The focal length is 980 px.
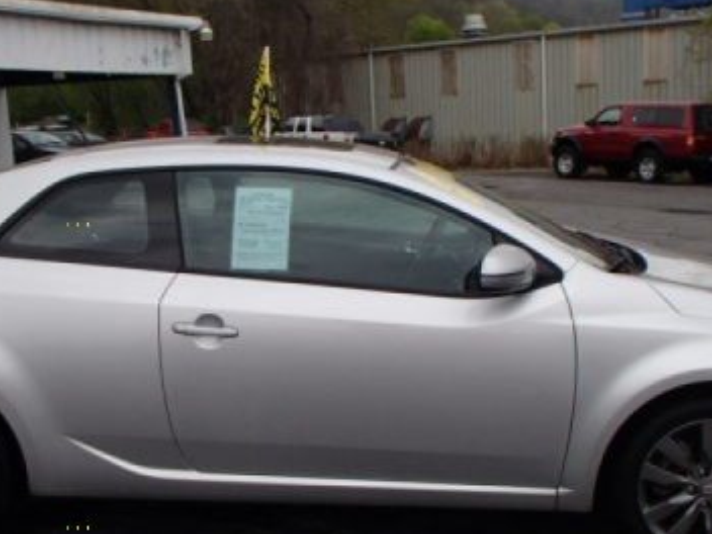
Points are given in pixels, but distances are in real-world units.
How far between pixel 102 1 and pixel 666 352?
103ft

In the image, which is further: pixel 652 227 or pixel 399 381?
pixel 652 227

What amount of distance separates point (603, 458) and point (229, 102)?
30.0 m

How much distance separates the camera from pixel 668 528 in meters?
3.49

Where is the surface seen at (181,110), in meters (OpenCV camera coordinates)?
(-3.80, -3.39, 21.22)

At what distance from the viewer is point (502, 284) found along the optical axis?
3.33m

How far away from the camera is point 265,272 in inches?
138

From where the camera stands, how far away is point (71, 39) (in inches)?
722

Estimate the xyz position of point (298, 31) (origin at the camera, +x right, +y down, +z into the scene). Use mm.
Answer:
(-1951, -7878, 33073)

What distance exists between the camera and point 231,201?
11.9 ft

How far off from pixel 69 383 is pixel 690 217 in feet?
42.7

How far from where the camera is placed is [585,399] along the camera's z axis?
11.1 feet

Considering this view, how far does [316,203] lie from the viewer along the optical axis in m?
3.60

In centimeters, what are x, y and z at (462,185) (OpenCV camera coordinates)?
(42, -33, 395)

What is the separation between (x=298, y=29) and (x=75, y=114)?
13095 millimetres

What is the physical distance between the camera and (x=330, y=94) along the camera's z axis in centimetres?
3390

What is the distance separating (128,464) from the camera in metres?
3.53

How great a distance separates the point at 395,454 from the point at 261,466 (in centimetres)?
48

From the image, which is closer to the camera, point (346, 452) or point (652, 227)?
point (346, 452)

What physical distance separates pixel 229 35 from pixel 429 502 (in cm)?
2975
